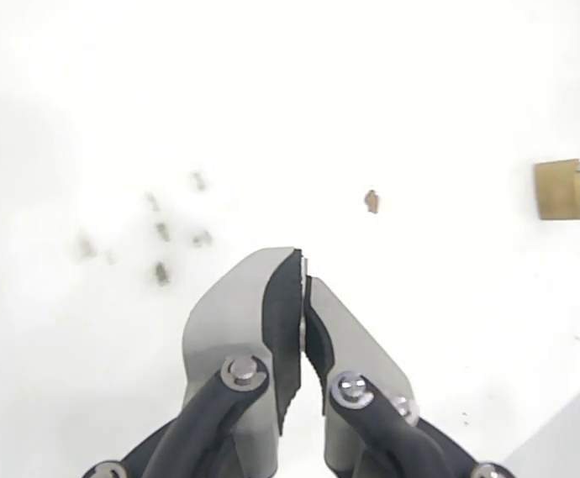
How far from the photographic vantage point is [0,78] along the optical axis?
6.28 inches

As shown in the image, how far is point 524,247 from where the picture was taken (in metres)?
0.305

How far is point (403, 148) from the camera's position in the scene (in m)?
0.249

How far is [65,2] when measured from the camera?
0.169 meters

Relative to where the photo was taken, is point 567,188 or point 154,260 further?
point 567,188

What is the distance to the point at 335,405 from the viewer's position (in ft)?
0.268

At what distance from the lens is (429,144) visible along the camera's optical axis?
25.9 cm

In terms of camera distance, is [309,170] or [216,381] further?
[309,170]

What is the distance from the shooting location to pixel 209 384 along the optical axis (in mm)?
83

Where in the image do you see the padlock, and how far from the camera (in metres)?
[562,192], 0.290 metres

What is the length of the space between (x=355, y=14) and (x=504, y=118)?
137 mm

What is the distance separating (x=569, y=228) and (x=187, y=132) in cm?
32.2

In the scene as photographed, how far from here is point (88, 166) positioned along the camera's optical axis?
173mm

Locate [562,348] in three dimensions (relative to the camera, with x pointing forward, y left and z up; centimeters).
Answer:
(33.5, -24.4, -9.6)

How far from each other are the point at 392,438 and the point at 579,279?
360mm

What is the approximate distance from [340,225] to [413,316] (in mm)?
82

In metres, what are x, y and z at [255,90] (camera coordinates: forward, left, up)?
(0.206, 0.017, 0.072)

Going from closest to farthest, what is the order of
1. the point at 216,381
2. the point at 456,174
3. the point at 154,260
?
the point at 216,381 < the point at 154,260 < the point at 456,174
